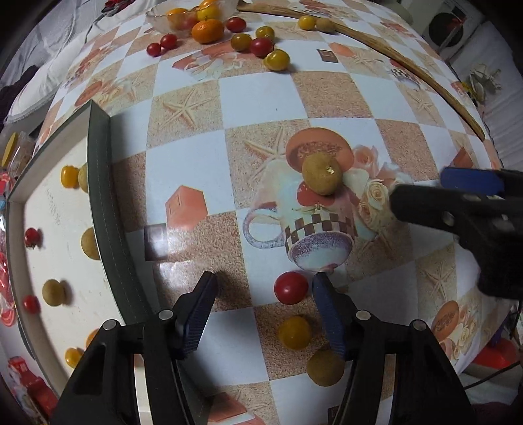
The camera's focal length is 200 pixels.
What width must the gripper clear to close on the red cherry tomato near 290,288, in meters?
about 0.021 meters

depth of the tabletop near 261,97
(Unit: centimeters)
about 14.5 centimeters

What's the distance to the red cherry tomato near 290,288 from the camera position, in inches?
about 4.4 inches

